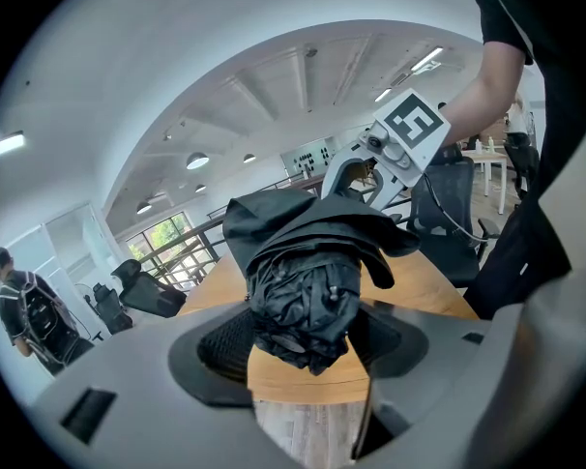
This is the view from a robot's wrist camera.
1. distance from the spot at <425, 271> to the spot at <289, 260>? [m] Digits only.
0.42
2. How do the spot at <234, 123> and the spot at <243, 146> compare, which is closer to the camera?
spot at <234, 123>
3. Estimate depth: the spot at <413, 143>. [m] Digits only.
0.12
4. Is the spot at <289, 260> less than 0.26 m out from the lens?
Yes.
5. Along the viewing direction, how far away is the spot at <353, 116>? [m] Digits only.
4.67
